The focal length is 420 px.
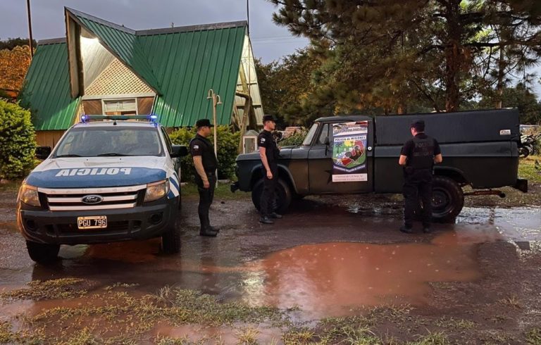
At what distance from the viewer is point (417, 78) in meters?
10.4

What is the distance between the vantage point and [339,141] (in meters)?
7.60

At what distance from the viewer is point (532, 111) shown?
143 feet

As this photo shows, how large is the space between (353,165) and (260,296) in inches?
155

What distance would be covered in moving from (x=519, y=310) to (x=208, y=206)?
4.12 metres

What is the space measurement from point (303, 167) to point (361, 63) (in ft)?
14.3

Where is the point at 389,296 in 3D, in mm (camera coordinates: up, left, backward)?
(-1194, -1153, -4070)

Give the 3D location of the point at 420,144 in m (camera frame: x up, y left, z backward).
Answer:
(0.41, -2.21, -6.22)

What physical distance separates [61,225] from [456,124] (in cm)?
613

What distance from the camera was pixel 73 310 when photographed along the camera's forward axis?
3742 mm

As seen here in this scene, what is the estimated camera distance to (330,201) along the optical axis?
9398 millimetres

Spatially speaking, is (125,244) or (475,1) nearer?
(125,244)

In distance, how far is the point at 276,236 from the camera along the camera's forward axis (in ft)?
21.1

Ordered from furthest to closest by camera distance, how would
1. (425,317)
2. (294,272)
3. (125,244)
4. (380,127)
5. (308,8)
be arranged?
(308,8)
(380,127)
(125,244)
(294,272)
(425,317)

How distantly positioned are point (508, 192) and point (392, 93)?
3535mm

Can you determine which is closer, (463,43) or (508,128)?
(508,128)

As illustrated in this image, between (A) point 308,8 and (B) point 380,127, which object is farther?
(A) point 308,8

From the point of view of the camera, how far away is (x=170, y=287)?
14.3ft

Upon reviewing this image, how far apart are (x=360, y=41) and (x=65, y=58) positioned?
13.0 metres

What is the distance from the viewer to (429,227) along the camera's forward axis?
649 cm

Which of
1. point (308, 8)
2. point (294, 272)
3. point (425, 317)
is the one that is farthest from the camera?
point (308, 8)

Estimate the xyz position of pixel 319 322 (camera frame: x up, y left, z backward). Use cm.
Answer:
(-125, -41, -350)

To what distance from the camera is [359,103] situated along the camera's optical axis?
10.6m
